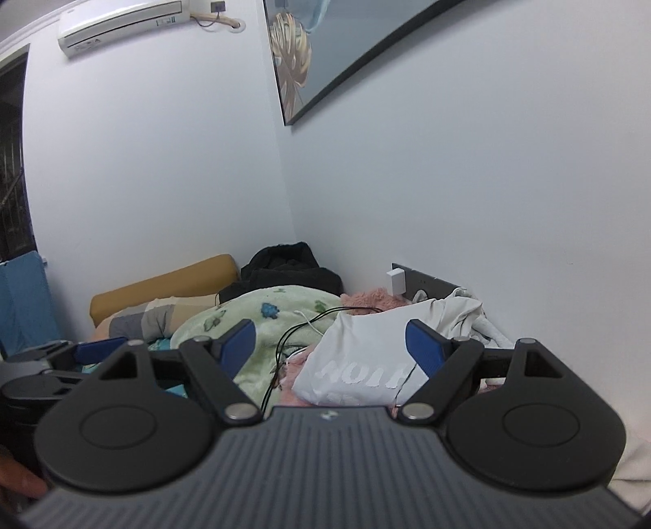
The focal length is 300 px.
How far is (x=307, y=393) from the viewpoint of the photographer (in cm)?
38.7

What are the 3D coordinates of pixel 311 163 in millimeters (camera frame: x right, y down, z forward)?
(-77, -346, 1145)

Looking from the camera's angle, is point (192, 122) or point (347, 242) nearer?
point (347, 242)

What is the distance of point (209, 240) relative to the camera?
1.503 metres

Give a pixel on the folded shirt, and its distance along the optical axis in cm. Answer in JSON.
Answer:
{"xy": [366, 358], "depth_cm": 40.3}

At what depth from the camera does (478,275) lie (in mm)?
494

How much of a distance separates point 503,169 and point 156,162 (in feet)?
5.061

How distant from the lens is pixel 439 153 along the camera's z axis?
50.9 centimetres

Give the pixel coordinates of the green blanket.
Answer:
(261, 322)

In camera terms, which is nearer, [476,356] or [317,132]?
[476,356]

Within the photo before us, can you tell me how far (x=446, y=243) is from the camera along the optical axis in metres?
0.562

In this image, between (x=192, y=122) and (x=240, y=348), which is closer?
(x=240, y=348)

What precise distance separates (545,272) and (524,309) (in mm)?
77

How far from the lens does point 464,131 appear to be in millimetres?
436

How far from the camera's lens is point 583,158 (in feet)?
0.836

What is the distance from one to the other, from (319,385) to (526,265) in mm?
348

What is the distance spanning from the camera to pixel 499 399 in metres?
0.055

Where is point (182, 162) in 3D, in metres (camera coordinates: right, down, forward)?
(-0.770, -0.471, 1.393)

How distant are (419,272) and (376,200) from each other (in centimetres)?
22.5
